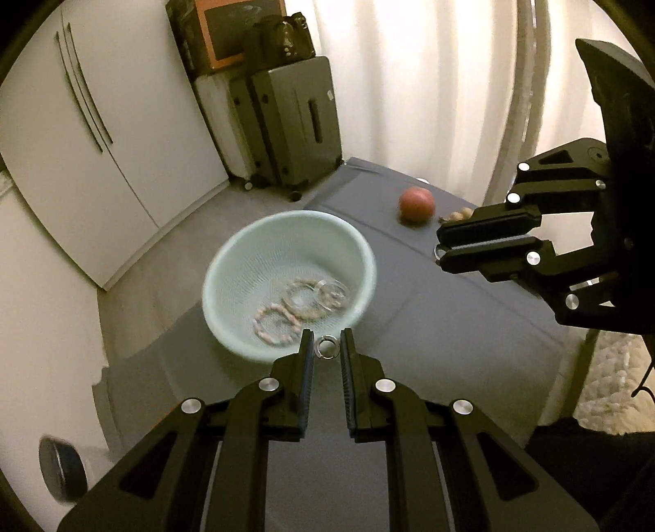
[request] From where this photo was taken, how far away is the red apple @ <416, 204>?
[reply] 36.5 cm, roughly.
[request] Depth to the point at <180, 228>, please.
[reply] About 119.2 cm.
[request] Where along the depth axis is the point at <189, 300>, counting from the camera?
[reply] Around 89.7 cm.
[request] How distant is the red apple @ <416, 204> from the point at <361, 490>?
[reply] Approximately 38.5 cm.
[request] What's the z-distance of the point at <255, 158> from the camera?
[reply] Somewhere near 110.4 cm.
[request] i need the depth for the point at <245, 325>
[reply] I'd say 28.5 cm.
